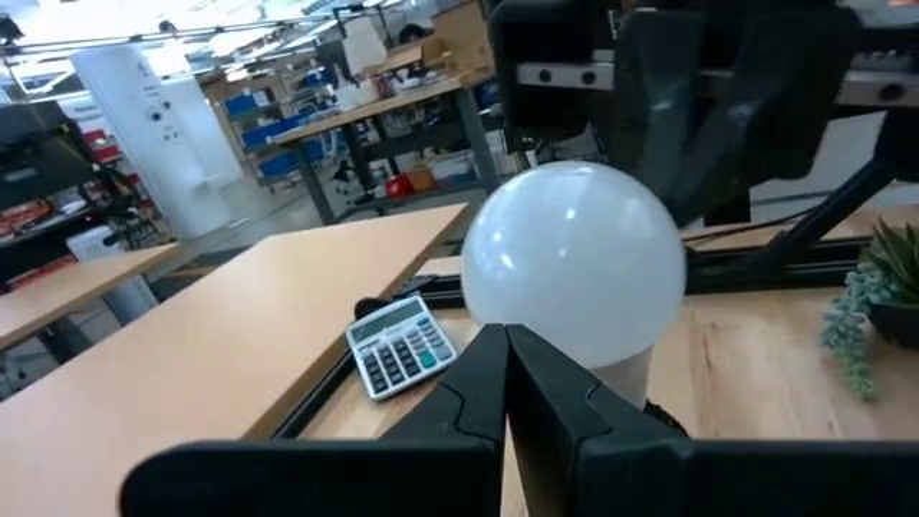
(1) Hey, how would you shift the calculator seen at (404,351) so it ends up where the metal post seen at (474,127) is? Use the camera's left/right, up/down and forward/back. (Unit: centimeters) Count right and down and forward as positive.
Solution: (14.1, -89.2, 205.6)
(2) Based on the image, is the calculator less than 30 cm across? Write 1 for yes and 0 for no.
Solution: 1
